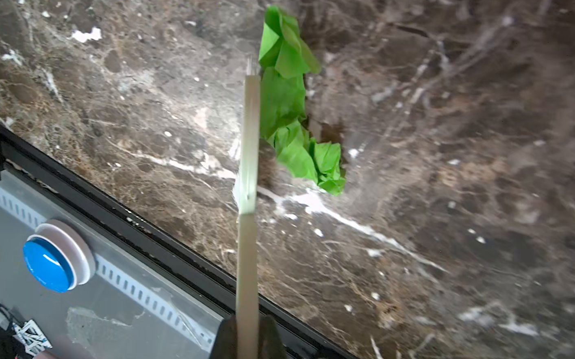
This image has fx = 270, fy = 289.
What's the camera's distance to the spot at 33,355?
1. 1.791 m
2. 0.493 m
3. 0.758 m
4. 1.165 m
2. 0.493 m
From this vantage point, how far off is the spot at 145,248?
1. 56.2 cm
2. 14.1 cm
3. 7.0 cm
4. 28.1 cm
4. 28.1 cm
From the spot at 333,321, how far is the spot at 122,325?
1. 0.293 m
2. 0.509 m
1. 0.293 m
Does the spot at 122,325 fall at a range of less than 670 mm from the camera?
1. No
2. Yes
2. Yes
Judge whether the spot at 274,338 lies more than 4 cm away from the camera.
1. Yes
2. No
1. Yes
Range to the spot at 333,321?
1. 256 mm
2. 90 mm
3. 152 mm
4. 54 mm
1. 256 mm
